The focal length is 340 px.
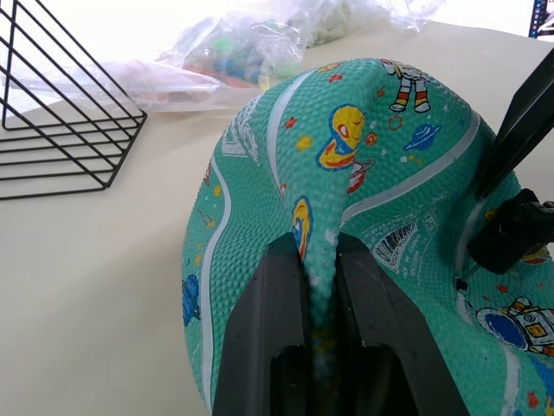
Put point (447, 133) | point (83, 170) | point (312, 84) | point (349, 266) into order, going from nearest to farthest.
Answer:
point (349, 266)
point (312, 84)
point (447, 133)
point (83, 170)

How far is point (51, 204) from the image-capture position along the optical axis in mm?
323

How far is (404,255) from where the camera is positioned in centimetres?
13.5

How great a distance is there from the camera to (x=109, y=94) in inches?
17.19

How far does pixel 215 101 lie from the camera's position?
41.3 centimetres

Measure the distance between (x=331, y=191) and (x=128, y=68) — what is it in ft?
1.486

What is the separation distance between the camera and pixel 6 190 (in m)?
0.343

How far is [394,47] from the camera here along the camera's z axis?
0.565 metres

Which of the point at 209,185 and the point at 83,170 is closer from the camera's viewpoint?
the point at 209,185

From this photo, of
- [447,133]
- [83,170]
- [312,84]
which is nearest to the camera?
[312,84]

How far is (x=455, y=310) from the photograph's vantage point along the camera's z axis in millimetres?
134

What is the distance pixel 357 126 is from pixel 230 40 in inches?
19.25

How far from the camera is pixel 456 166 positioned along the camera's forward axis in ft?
0.441

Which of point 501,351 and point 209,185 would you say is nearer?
point 501,351

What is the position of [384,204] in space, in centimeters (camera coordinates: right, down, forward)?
(4.1, -0.2, 12.7)

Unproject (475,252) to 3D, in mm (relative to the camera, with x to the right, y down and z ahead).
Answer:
(87, 19, 146)

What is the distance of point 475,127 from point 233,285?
0.367 ft

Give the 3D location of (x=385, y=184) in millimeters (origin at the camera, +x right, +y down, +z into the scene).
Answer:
(40, -9, 124)

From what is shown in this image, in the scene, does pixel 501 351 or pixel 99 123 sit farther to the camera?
pixel 99 123

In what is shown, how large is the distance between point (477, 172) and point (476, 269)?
43 mm

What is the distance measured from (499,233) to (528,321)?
38 mm

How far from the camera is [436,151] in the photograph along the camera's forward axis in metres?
0.125

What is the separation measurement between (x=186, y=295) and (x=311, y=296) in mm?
76
